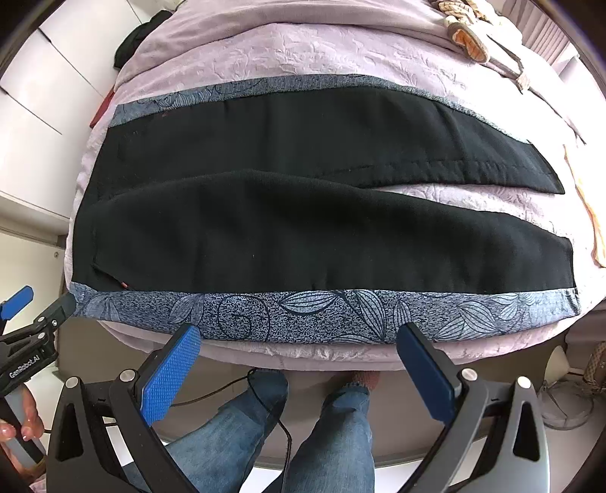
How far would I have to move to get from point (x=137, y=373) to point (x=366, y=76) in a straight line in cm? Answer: 37.5 centimetres
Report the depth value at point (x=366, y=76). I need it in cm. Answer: 23.9 centimetres
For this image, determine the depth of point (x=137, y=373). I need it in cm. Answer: 6.6 centimetres
